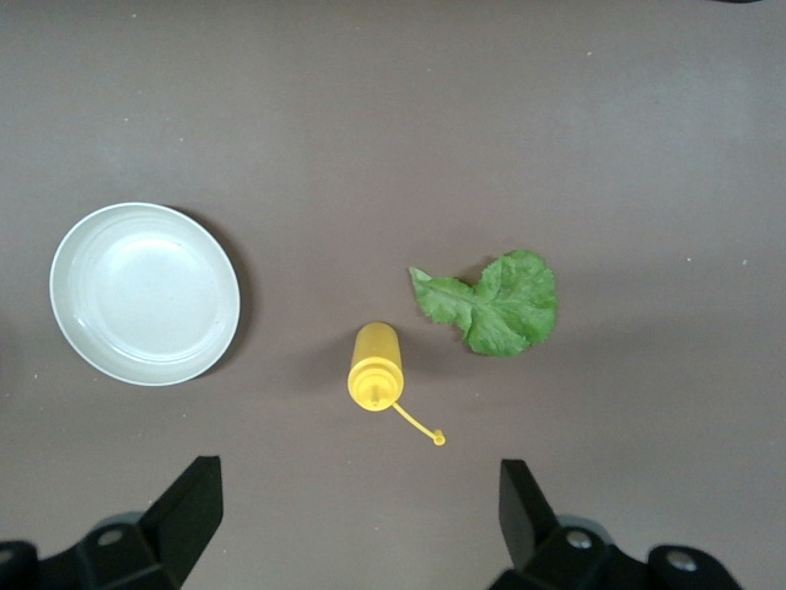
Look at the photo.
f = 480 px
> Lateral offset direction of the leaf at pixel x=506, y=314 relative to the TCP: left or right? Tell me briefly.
It's right for the leaf at pixel x=506, y=314.
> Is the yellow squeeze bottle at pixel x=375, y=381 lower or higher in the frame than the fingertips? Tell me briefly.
In the frame, the yellow squeeze bottle at pixel x=375, y=381 appears higher than the fingertips.
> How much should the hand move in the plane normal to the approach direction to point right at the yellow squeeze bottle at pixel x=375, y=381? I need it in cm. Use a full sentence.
The gripper should go 0.4 centimetres to the left and 3.6 centimetres down.
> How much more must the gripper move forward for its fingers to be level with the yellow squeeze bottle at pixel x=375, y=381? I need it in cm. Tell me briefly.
Approx. 22.6 centimetres.
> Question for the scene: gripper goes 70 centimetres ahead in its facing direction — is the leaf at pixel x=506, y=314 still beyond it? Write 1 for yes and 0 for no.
0
